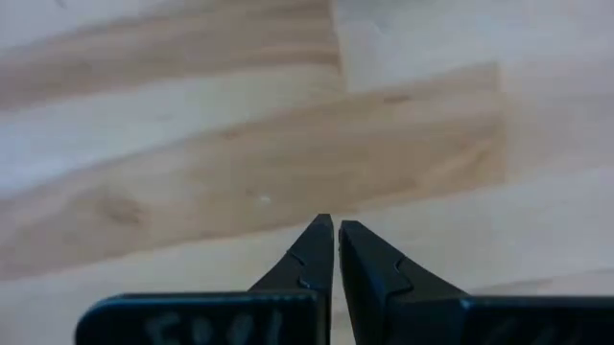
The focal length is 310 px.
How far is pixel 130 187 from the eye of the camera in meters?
0.126

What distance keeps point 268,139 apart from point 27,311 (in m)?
0.146

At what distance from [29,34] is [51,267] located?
0.098 m

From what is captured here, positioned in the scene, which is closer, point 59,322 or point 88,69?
point 88,69

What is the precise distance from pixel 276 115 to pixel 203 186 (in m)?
0.042

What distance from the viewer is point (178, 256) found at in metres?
0.136

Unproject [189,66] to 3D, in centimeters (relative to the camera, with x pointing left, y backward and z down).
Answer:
(4.3, -11.0, -3.9)

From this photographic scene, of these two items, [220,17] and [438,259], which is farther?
[438,259]

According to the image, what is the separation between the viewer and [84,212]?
0.426 ft

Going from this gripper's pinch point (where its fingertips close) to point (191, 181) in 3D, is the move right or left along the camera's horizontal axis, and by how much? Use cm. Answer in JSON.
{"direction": "left", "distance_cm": 5.8}

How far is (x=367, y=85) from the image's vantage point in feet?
0.365

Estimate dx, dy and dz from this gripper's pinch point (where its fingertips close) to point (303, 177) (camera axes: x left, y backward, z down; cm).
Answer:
(1.3, -1.4, -1.9)

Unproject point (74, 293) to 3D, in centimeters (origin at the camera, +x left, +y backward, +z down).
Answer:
(11.0, -14.3, 5.5)

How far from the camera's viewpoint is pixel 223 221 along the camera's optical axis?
0.428ft

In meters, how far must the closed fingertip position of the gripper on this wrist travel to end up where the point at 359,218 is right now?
0.022

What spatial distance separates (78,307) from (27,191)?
0.060 m

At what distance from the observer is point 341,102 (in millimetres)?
113

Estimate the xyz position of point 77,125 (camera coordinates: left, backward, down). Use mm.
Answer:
(88, -117, -20)

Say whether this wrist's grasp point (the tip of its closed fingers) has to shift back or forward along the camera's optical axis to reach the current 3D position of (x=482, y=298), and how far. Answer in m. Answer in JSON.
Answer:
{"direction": "back", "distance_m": 0.073}

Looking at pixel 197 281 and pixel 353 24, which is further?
pixel 197 281

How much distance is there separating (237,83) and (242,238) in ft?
0.209

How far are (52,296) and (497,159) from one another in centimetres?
20.5

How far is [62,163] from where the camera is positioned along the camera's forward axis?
0.401 feet

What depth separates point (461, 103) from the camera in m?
0.113

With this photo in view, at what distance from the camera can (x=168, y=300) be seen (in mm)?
34
